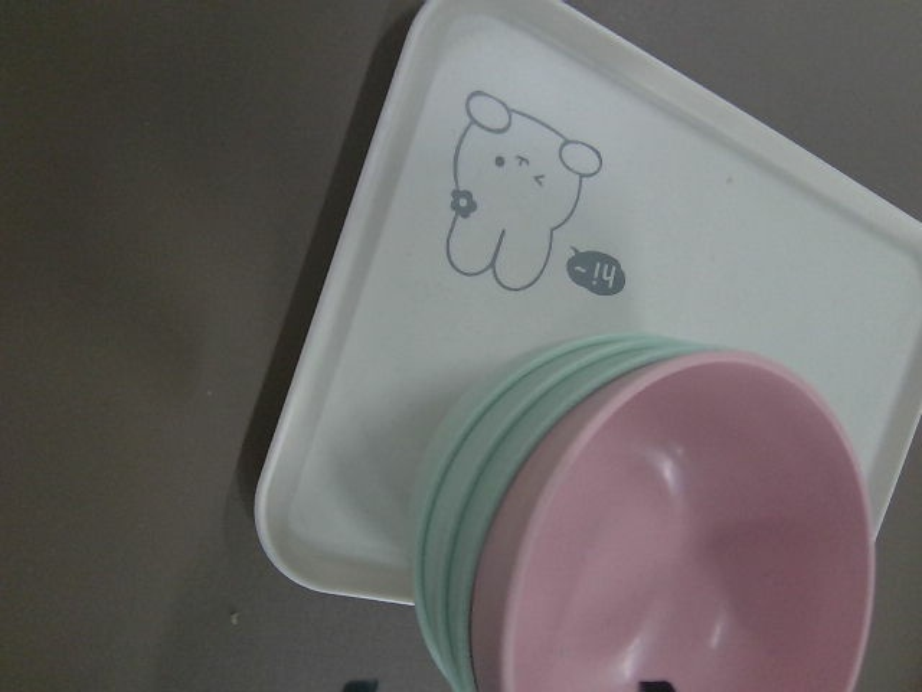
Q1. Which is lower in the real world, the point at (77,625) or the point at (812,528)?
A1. The point at (77,625).

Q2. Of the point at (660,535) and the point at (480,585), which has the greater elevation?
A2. The point at (480,585).

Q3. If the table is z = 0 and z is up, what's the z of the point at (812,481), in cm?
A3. Approximately 8.5 cm.

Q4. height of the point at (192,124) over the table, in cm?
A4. Approximately 0.0 cm.

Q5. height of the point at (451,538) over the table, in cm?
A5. Approximately 6.9 cm.

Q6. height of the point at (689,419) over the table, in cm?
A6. Approximately 5.8 cm.

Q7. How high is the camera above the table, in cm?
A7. Approximately 23.1 cm.

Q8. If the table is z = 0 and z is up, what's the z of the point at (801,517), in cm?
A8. Approximately 8.0 cm.

